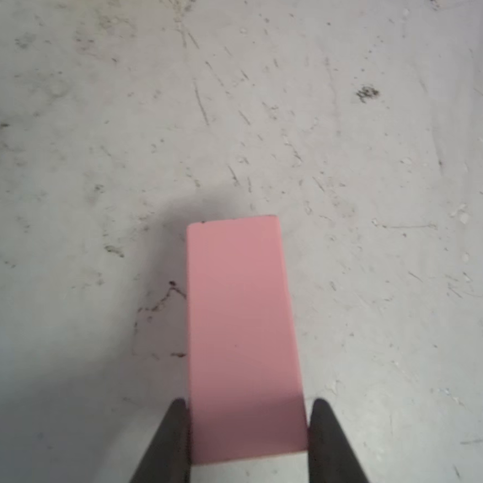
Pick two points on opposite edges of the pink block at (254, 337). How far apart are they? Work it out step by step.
Physical size ~ 2.8 cm
Endpoints: (188, 344), (294, 333)
Size in the image = sqrt((294 - 188)**2 + (344 - 333)**2) = 107 px
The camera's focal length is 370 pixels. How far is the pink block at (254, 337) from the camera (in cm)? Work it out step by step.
Distance = focal length * physical size / size in the image = 370 * 2.8 / 107 = 9.7 cm
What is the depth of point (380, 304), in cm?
15.0
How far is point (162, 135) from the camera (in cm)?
15.0
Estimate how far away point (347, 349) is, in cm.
14.1
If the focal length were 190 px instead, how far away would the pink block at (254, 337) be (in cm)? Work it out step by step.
Distance = focal length * physical size / size in the image = 190 * 2.8 / 107 = 5.0 cm
